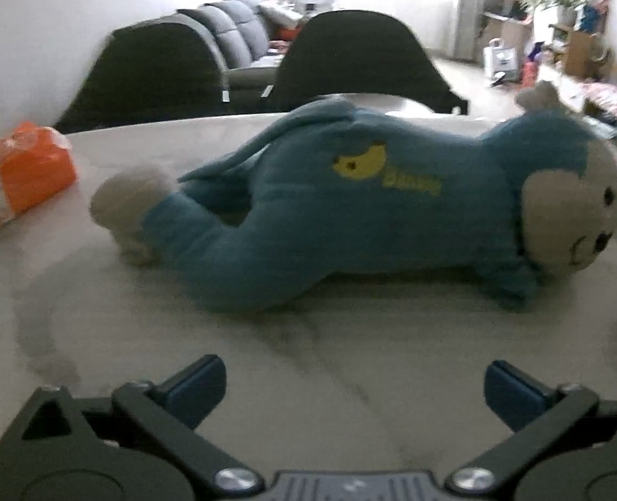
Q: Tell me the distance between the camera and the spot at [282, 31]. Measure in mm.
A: 2990
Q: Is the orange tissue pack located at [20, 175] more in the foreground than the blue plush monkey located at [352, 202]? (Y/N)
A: N
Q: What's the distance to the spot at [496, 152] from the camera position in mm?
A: 238
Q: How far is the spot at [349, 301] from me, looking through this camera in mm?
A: 261
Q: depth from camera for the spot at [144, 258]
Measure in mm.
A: 275
